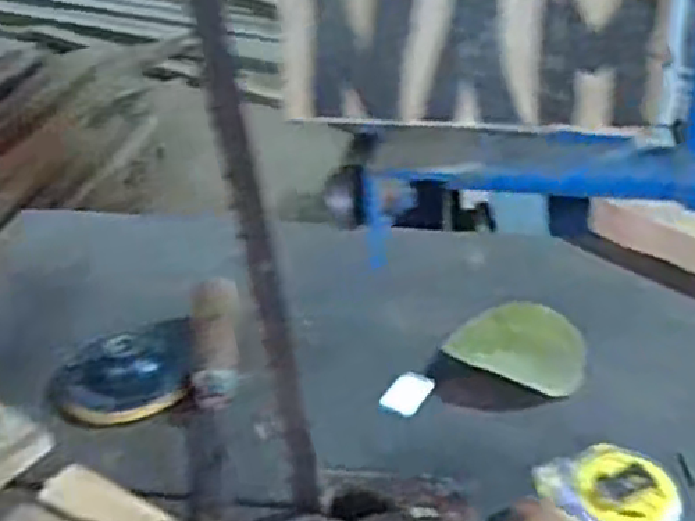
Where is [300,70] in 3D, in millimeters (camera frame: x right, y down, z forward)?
(-22, -91, 425)

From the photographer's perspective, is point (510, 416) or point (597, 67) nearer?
point (597, 67)

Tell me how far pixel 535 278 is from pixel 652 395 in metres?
0.146

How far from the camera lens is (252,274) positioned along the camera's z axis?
76.5 cm

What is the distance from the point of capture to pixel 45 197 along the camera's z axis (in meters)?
1.995

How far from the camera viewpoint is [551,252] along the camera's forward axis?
75.8 centimetres

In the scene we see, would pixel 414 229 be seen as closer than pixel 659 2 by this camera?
No

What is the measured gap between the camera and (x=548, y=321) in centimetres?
66.8

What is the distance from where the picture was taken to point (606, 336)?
2.160 ft

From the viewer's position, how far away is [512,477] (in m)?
0.568

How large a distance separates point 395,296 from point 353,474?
182mm

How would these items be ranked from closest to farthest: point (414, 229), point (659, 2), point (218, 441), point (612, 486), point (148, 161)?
point (659, 2) → point (612, 486) → point (218, 441) → point (414, 229) → point (148, 161)

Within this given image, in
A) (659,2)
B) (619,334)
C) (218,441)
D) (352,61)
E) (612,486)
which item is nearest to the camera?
(659,2)

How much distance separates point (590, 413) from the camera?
60.5 centimetres

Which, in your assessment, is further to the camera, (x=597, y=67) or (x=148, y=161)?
(x=148, y=161)

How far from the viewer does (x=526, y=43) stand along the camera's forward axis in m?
0.398

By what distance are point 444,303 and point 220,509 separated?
23.9 cm

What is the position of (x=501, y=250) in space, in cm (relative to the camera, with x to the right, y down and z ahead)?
(13.1, -0.8, 76.3)

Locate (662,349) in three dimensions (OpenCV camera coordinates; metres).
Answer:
(0.229, 0.065, 0.647)

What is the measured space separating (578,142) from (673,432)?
0.261 meters

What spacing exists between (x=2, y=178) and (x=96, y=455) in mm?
1427

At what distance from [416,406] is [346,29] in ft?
0.979

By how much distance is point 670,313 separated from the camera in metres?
0.684
